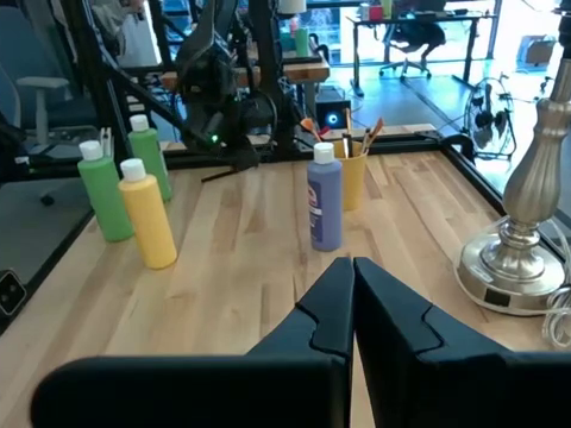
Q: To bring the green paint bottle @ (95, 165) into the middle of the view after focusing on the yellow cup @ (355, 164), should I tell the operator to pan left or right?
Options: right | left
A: left
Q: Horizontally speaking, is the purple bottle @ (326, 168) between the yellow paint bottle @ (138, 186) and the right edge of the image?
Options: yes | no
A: yes
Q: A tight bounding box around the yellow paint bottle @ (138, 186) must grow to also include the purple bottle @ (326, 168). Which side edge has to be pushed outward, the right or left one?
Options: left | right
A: right
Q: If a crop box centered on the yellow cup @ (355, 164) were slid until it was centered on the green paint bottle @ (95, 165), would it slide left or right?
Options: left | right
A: left
